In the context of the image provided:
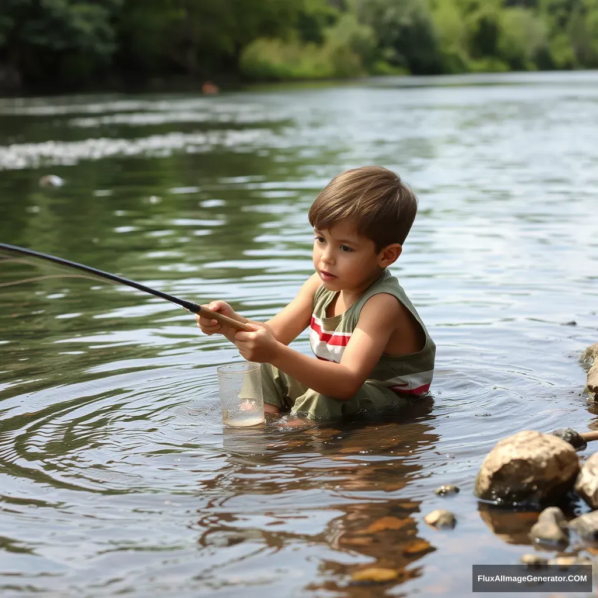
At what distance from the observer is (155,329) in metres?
5.96

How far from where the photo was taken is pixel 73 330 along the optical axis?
5945 millimetres

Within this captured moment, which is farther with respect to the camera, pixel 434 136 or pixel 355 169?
pixel 434 136

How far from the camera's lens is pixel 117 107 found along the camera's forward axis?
36906 mm

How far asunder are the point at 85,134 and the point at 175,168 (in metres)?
8.41

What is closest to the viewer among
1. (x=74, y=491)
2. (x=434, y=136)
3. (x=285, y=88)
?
(x=74, y=491)

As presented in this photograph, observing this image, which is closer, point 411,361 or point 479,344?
point 411,361

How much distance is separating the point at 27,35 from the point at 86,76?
604 centimetres

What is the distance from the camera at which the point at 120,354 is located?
5.37m

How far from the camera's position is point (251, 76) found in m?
70.1

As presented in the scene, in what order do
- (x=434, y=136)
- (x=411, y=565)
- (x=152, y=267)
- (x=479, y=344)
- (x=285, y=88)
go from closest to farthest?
(x=411, y=565)
(x=479, y=344)
(x=152, y=267)
(x=434, y=136)
(x=285, y=88)

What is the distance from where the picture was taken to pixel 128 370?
5055 millimetres

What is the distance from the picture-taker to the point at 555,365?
496cm

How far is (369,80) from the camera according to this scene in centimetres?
7381

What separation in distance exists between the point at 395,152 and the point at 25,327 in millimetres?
12506

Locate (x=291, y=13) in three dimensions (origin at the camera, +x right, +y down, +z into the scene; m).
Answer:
(-0.56, -20.23, 71.81)

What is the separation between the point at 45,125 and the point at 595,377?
2430 centimetres

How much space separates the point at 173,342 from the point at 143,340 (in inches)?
6.9

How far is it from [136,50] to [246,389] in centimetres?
5849

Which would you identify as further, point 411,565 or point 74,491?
point 74,491

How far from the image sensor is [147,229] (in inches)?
396

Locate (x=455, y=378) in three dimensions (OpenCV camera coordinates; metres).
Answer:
(0.74, 0.38, 4.81)

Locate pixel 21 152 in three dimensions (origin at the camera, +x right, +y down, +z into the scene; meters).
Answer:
(-5.30, -2.81, 19.42)
